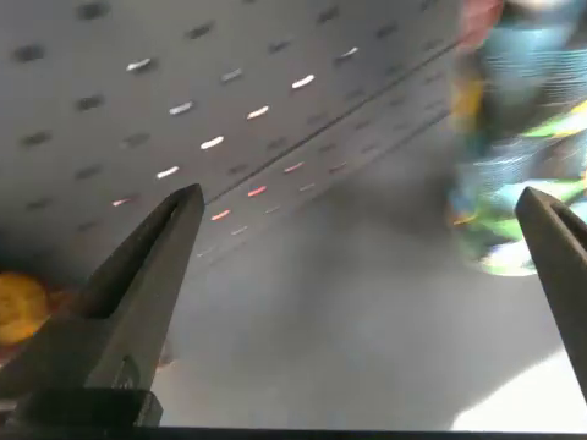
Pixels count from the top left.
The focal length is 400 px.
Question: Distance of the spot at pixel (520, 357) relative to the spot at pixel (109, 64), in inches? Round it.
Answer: 9 inches

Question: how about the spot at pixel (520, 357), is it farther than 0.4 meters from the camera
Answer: nope

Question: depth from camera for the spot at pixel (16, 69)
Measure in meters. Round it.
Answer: 0.14 meters

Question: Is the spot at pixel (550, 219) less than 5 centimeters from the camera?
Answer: nope

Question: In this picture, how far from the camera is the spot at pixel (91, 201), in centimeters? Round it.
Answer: 19 centimeters

